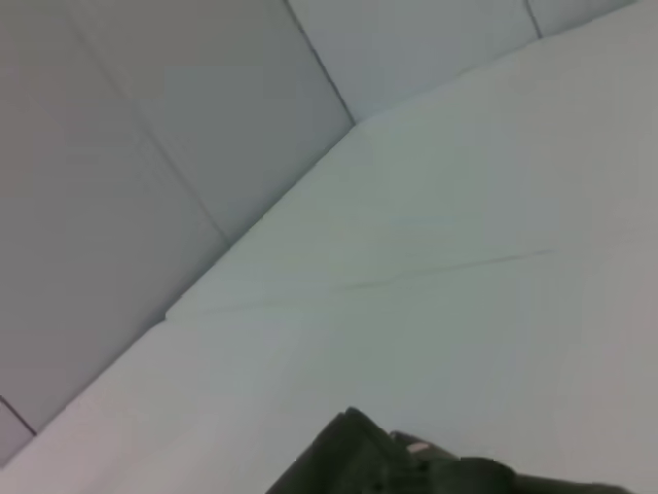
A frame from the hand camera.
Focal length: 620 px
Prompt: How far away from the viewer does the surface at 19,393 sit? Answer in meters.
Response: 0.766 meters.

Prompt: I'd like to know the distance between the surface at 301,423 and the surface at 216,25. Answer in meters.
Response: 0.795 meters.

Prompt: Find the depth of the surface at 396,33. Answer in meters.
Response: 1.083 meters.

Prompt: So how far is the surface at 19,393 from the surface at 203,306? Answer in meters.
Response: 0.240 meters.

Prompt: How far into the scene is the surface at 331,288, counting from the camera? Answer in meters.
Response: 0.626 meters.

